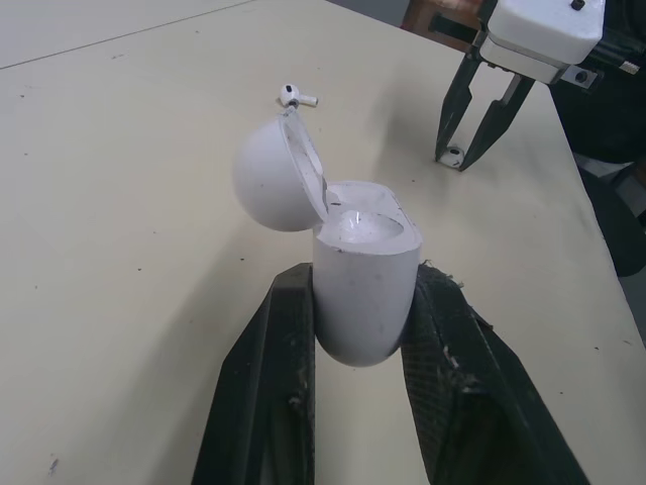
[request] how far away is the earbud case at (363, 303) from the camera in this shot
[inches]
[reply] 2.8 inches.
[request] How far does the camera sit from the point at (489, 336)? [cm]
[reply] 6.7 centimetres.
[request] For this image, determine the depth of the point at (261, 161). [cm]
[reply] 7.3 centimetres.
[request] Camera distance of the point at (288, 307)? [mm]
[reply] 70 millimetres.
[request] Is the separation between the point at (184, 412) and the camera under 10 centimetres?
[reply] No.
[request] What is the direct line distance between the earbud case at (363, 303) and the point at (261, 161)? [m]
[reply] 0.032 metres.
